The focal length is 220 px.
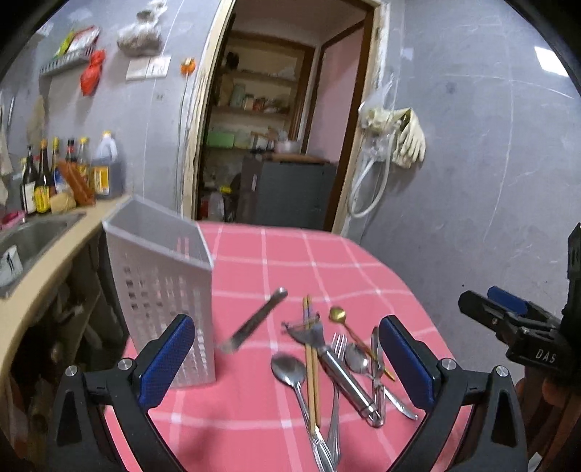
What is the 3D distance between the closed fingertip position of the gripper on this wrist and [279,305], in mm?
218

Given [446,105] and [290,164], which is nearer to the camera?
[446,105]

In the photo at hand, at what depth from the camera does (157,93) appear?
1.801 feet

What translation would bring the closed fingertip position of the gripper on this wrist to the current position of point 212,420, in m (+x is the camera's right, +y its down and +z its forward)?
(-0.068, 0.120, 0.024)

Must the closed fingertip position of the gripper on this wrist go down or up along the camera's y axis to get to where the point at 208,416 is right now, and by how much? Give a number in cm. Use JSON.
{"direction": "down", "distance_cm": 11.9}

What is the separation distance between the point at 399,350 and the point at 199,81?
913 millimetres

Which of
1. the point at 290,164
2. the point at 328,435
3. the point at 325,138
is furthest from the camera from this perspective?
the point at 325,138

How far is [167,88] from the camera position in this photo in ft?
1.818

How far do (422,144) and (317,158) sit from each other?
798 millimetres

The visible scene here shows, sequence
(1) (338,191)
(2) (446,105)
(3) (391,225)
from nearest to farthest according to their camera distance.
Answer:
(2) (446,105), (3) (391,225), (1) (338,191)

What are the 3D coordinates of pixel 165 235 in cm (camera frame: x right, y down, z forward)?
(-13.5, -1.9, 22.0)

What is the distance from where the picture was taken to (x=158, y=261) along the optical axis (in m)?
0.123

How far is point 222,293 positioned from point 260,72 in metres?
2.154

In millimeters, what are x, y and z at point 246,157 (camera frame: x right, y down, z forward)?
(-297, -694, 1511)

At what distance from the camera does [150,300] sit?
131mm

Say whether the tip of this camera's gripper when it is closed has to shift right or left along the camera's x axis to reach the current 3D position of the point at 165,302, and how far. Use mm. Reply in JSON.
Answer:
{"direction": "left", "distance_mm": 85}

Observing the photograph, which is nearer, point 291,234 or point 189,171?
point 291,234

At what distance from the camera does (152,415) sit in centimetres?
13.7

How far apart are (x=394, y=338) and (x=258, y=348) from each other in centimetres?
20.4

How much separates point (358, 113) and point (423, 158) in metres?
0.349

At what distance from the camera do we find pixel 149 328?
0.455ft

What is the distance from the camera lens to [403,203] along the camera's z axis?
82.7 centimetres

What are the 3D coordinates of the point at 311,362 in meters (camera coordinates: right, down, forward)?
(0.028, 0.129, 0.239)

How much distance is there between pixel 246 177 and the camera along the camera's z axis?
147.7 cm

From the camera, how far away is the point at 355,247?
0.558 metres

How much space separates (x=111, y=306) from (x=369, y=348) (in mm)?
1184

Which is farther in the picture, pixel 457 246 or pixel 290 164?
pixel 290 164
